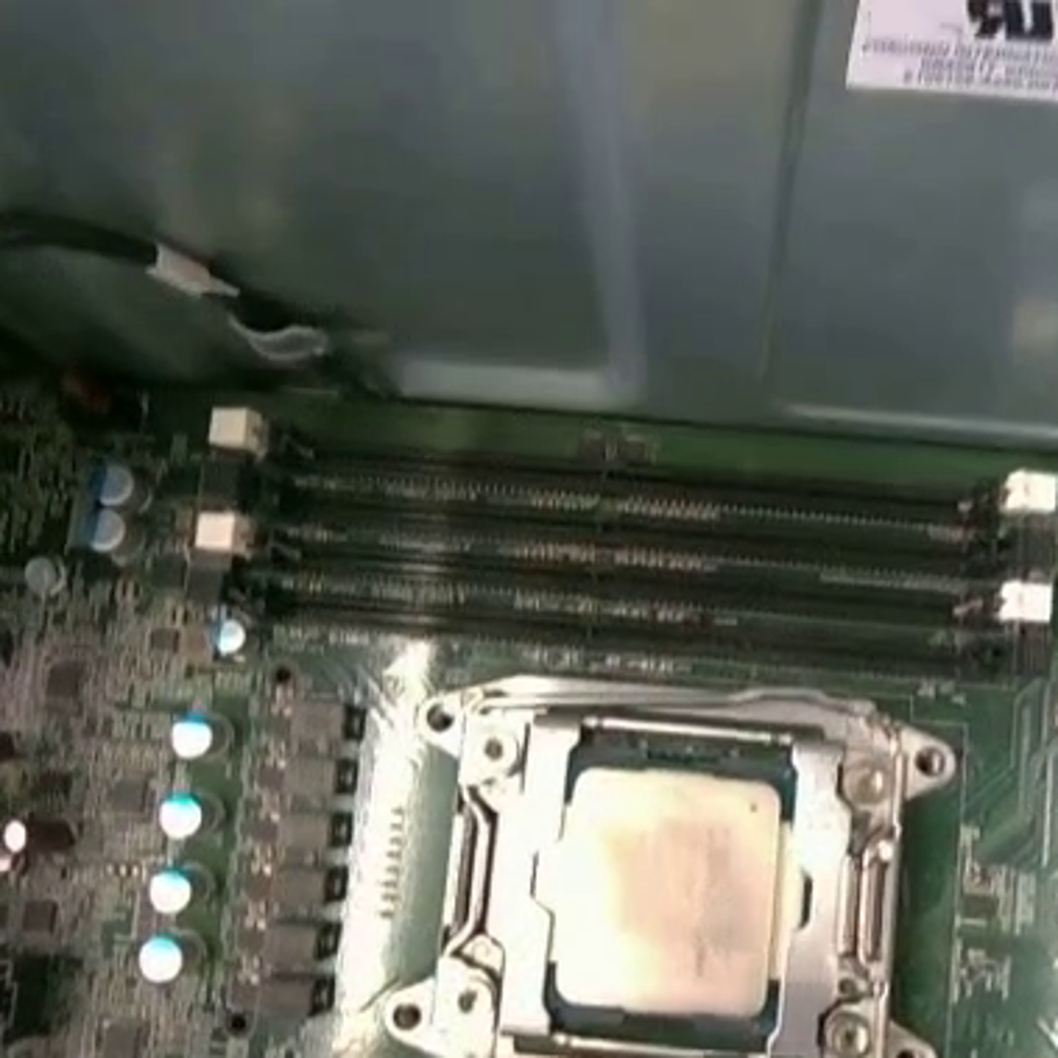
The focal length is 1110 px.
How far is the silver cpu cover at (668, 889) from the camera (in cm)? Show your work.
Real size ≈ 8.2 cm
Opposite edges: (451, 875), (894, 904)
Size in pixels = √((894 - 451)² + (904 - 875)²) = 444 px
Distance from the camera = focal length · real size / size in pixels = 1110 · 8.2 / 444 = 20.5 cm
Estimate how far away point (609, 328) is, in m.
0.187
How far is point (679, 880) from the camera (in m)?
0.201
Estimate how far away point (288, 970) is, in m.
0.205
